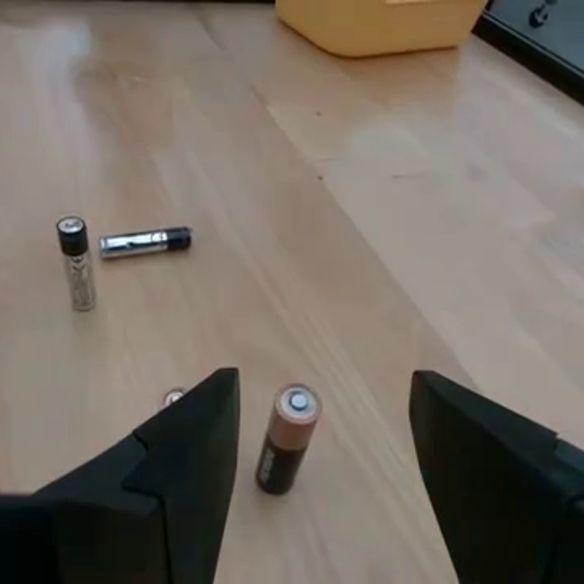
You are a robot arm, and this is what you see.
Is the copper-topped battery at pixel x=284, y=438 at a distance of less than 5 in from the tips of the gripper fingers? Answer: yes
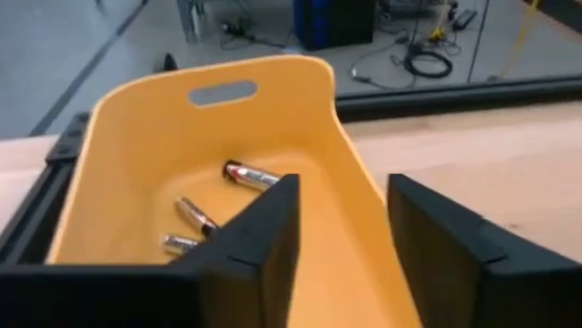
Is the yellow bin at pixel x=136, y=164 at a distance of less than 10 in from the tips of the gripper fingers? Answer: yes
